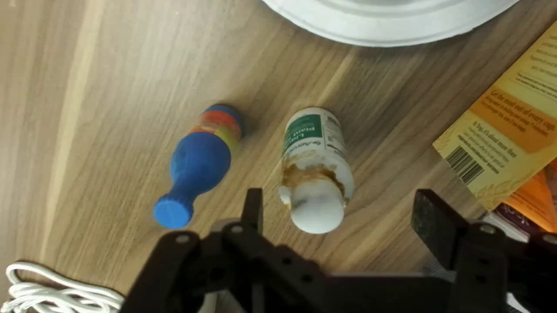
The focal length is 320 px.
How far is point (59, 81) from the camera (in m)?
0.235
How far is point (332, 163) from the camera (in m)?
0.167
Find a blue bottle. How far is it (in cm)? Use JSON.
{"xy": [200, 163], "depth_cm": 17.0}
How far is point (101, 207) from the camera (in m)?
0.290
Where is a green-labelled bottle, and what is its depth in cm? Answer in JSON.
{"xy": [317, 167], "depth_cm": 16.6}
